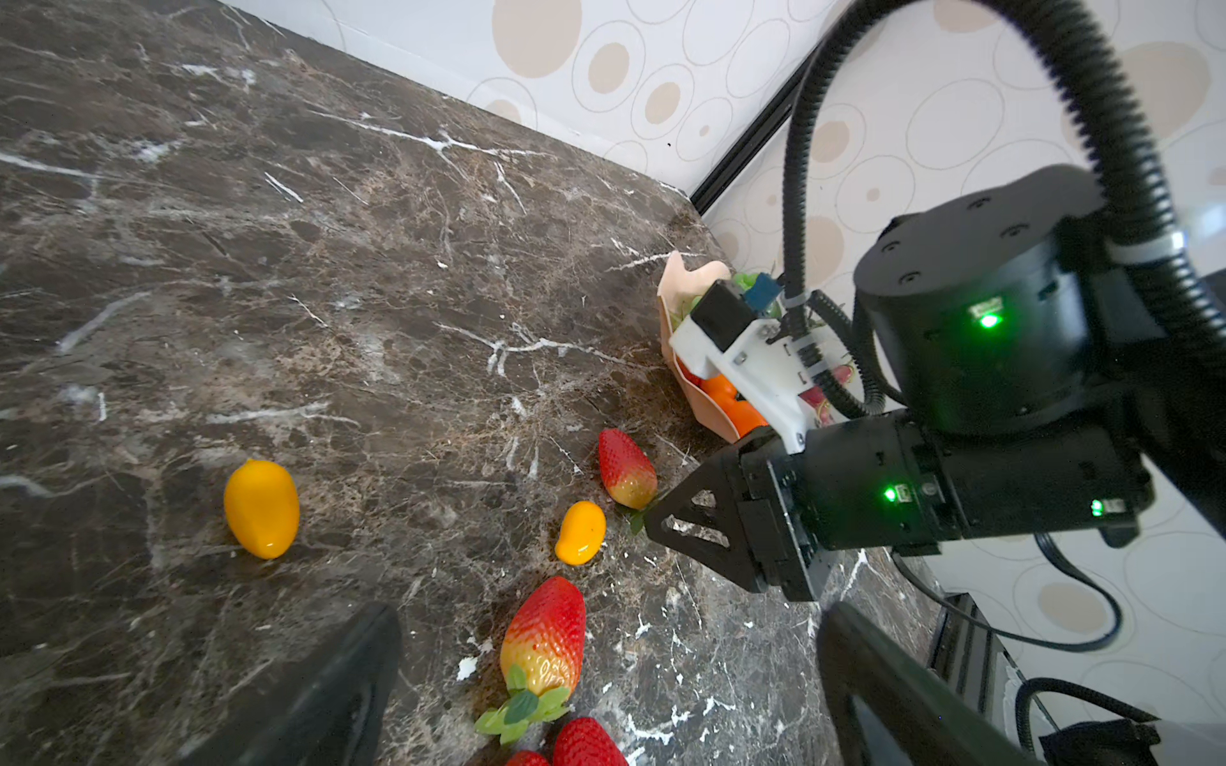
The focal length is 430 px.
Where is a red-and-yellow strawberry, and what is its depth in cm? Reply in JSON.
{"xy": [543, 642], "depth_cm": 20.1}
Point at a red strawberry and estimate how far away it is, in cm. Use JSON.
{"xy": [628, 472], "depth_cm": 29.2}
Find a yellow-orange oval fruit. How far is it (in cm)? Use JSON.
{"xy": [262, 493], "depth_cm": 17.3}
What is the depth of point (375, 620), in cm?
8.6
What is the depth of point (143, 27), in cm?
28.2
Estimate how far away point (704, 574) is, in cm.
32.7
